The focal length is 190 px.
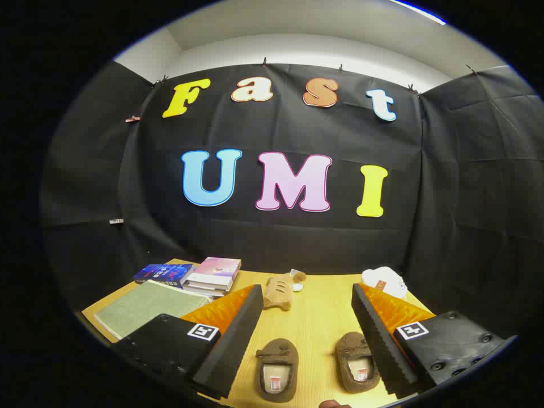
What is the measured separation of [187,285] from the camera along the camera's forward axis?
55.4cm

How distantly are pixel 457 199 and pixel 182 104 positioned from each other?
5.567ft

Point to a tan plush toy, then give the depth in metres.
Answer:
[280, 292], 0.554 metres

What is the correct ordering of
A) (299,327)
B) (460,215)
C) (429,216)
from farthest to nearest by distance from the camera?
(429,216) > (460,215) > (299,327)

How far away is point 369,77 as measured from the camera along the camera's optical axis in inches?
31.82

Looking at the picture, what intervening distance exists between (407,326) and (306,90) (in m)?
1.14

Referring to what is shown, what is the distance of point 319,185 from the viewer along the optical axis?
0.88m

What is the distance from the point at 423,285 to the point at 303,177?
40.01 inches

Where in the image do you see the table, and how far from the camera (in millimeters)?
(317,323), 432 millimeters

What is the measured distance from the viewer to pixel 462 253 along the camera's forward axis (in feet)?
1.70

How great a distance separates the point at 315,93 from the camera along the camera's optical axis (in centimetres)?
84.7

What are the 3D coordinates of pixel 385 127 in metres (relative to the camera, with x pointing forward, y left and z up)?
(0.829, -0.615, 0.516)

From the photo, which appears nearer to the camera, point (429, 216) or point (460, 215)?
point (460, 215)

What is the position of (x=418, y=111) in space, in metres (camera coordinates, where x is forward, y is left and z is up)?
(0.784, -0.900, 0.727)

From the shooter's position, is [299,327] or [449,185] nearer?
[299,327]

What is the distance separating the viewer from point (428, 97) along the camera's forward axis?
26.98 inches

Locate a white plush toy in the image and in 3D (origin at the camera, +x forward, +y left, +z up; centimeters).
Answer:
(385, 281), at (46.3, -35.0, -28.7)

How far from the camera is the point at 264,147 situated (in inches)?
34.77

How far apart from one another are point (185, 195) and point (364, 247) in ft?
3.31

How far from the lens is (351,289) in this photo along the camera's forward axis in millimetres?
612
